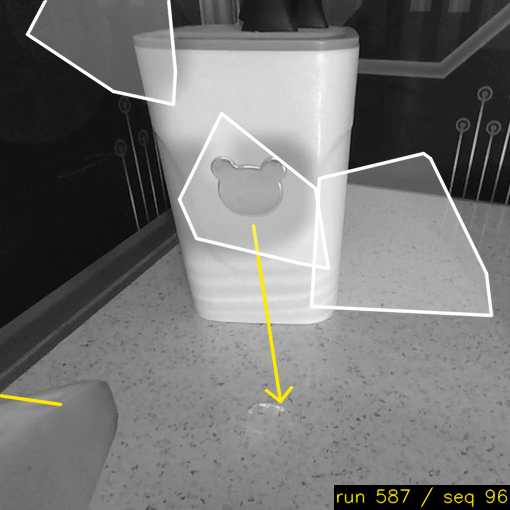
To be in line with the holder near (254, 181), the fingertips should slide 4 centimeters to the left.
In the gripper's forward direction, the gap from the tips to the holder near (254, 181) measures 18 centimeters.
